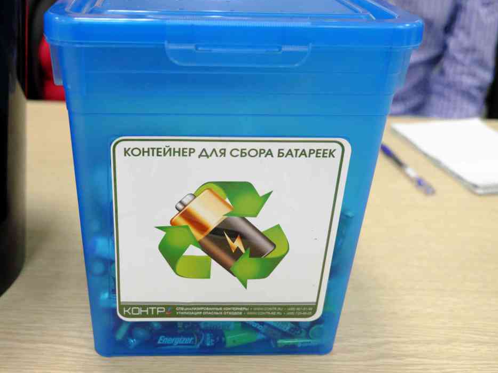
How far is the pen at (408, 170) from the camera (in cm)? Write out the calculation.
Opposite edges: (380, 147), (433, 194)
True size across the view ≈ 9.2 cm
Size in pixels = √((433 − 380)² + (194 − 147)²) = 71 px
Focal length ≈ 550 px
Distance = focal length × true size / size in pixels = 550 × 9.2 / 71 = 71.3 cm
